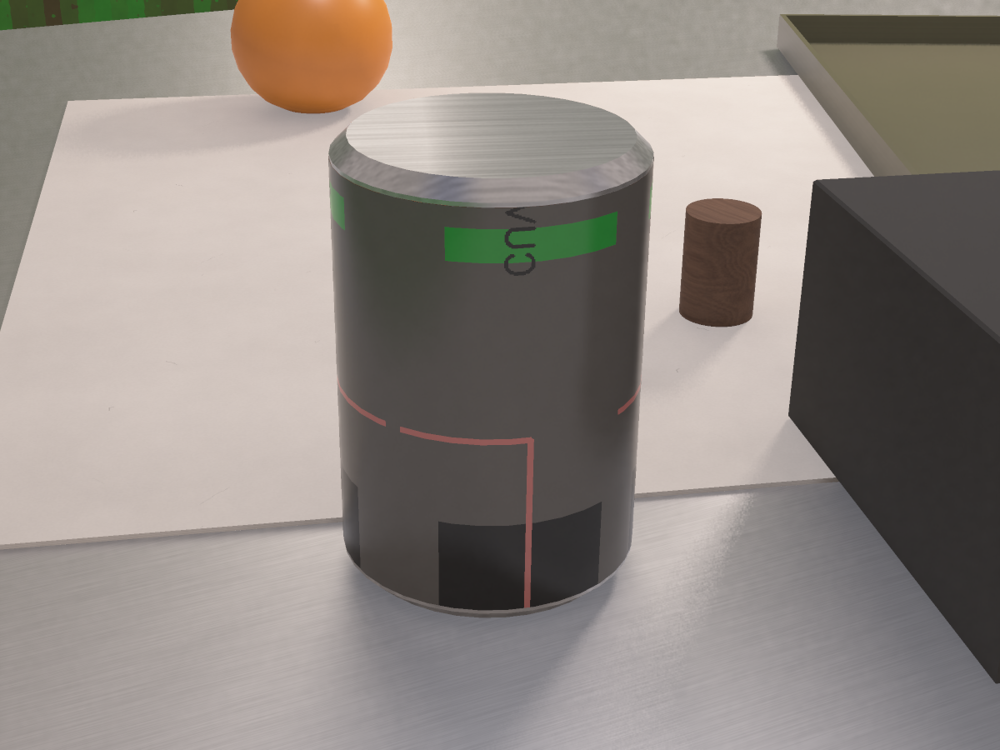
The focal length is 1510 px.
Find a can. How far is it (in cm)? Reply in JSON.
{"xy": [489, 346], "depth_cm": 32.6}
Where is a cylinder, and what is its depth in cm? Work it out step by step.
Pixel: (719, 262)
Edge pixels: (714, 326), (724, 198)
Apparent size = sqrt((724 - 714)^2 + (326 - 198)^2) = 128 px
Physical size: about 4.4 cm
Distance from the camera = focal length * physical size / apparent size = 1510 * 4.4 / 128 = 51.9 cm
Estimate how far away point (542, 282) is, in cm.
32.1
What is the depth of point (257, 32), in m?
0.704
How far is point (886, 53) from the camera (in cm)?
85.3
